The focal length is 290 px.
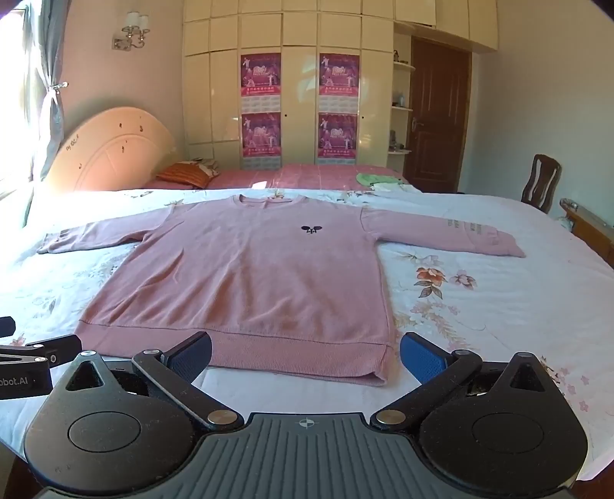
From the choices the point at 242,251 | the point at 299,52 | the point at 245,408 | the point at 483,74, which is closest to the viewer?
the point at 245,408

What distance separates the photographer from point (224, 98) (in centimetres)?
224.0

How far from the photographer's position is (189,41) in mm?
1878

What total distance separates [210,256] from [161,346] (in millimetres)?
196

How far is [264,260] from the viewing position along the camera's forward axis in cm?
43.4

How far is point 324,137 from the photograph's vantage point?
2.477 meters

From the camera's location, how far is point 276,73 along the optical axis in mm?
2145

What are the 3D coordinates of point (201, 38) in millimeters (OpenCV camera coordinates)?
(-965, -2083, 1880)

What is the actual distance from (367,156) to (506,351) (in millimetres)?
2608

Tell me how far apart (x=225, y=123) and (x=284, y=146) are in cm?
60.2

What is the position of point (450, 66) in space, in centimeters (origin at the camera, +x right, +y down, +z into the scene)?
(165.7, -230.2, 241.1)

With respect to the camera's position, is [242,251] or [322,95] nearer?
[242,251]

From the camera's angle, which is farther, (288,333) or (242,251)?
(242,251)

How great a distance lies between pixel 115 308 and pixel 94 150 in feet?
4.778

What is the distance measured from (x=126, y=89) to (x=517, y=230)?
2.289 meters

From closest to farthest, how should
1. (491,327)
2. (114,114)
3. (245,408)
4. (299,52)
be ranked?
1. (245,408)
2. (491,327)
3. (114,114)
4. (299,52)

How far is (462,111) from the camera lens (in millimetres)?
2693

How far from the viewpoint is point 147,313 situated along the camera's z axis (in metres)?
0.320

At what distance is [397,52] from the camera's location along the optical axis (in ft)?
7.599

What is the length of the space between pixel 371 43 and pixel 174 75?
6.062 ft

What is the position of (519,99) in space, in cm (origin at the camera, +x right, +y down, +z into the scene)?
(215.1, -168.6, 193.3)

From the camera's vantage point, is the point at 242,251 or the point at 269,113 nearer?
the point at 242,251

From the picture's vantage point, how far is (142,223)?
1.838 feet
